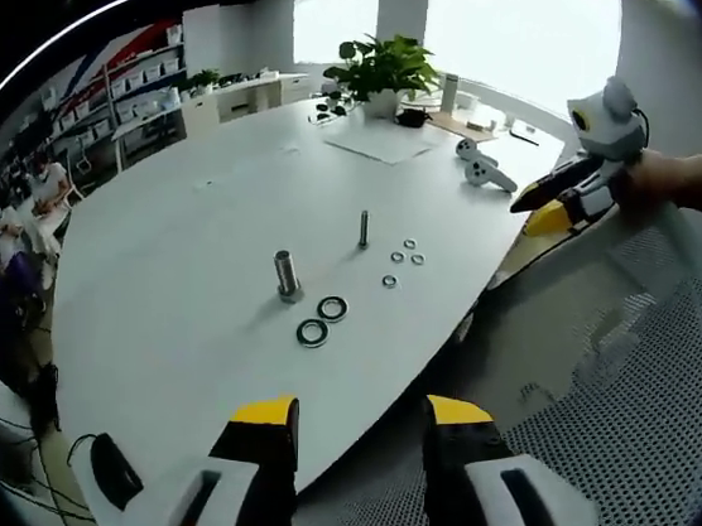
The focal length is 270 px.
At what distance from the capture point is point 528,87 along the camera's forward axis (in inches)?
64.06

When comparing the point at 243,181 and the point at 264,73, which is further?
the point at 264,73

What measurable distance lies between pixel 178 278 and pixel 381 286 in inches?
11.99

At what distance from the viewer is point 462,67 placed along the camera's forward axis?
76.46 inches

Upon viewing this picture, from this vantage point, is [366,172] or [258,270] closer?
[258,270]

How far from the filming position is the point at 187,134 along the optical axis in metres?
2.305

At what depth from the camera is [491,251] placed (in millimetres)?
393

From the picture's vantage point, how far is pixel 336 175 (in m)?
0.552

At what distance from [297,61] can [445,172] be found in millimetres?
4348

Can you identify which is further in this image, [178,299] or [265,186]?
[265,186]

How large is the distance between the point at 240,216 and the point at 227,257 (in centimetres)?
10.9

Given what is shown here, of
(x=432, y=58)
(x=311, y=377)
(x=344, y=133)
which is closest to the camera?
(x=311, y=377)

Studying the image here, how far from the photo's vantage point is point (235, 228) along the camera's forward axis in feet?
1.394

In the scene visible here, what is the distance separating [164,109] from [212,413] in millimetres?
3330

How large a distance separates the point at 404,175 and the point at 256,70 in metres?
5.511

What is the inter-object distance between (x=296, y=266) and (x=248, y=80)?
12.850 ft

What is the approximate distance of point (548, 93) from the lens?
1521mm

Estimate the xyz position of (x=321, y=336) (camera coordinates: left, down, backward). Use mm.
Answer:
(33, 81, -287)

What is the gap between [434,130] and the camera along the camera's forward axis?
851 mm

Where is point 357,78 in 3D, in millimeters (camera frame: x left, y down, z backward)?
(-21, -677, -808)

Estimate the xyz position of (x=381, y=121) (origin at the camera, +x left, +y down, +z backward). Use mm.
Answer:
(-111, -527, -888)

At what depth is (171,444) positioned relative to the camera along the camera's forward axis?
0.607ft

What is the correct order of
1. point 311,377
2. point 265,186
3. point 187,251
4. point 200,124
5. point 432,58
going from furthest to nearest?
point 200,124 > point 432,58 > point 265,186 > point 187,251 > point 311,377
